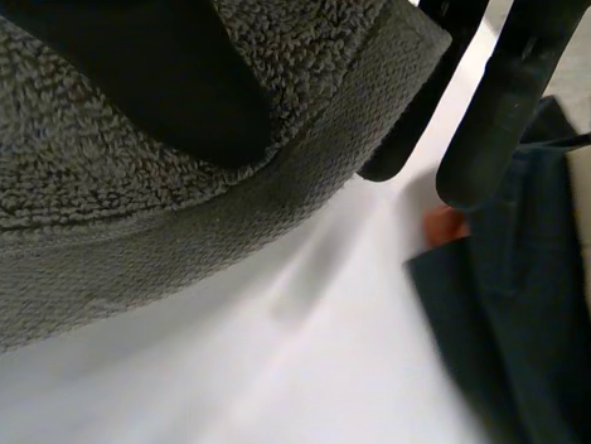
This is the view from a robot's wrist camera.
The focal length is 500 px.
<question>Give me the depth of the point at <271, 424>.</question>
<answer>Roughly 0.165 m</answer>
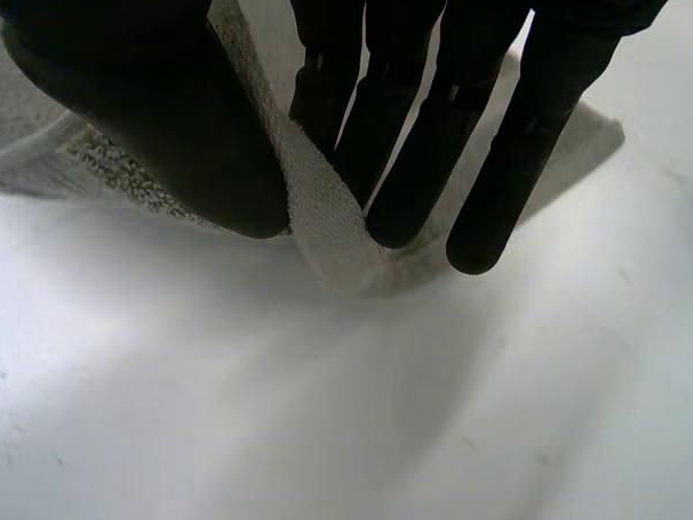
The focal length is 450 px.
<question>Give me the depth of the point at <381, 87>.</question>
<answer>Roughly 0.134 m</answer>
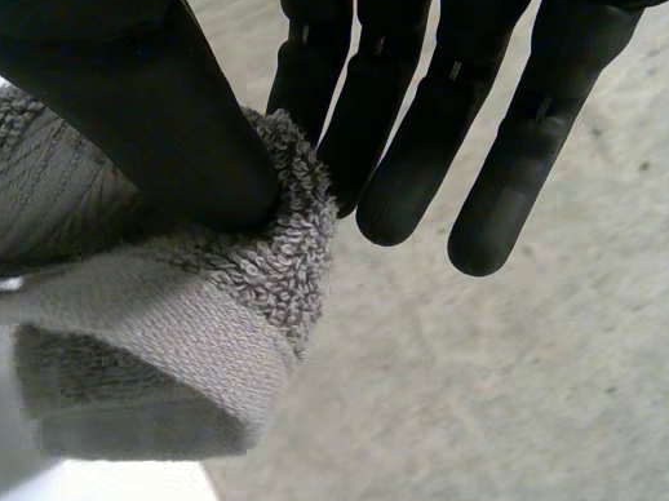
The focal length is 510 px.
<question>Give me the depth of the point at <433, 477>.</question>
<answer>Roughly 0.577 m</answer>
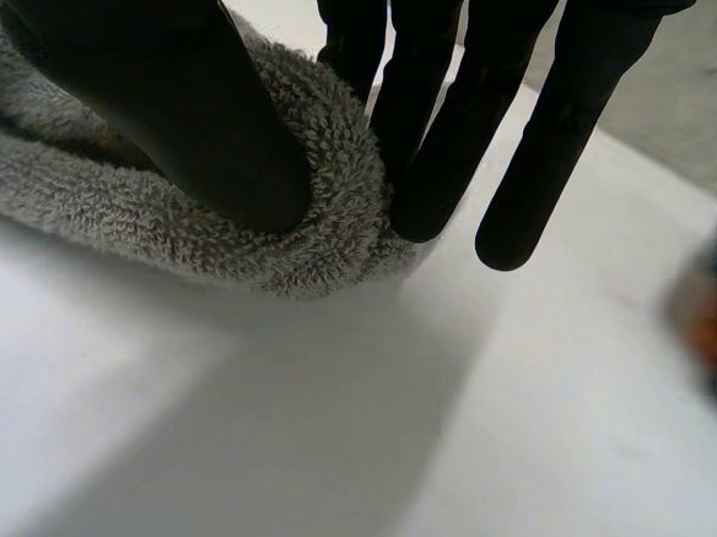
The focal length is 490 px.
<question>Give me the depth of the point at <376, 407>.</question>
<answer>Roughly 0.159 m</answer>
